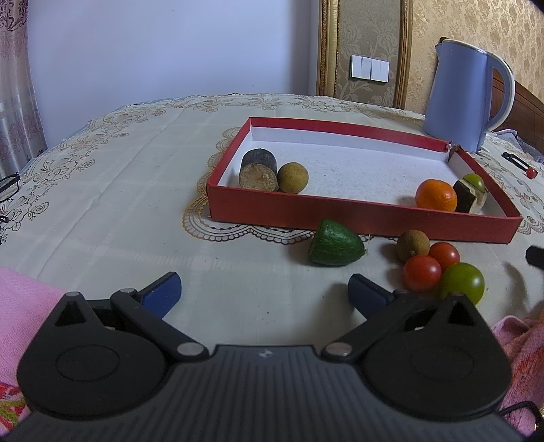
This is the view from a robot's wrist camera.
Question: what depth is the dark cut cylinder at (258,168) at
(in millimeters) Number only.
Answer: 212

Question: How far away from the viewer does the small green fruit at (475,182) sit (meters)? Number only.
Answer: 0.217

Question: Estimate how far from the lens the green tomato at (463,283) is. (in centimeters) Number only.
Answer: 11.7

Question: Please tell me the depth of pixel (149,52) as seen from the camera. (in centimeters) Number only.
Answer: 72.7

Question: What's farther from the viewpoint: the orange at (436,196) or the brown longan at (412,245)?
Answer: orange

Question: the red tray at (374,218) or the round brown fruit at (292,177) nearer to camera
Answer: red tray

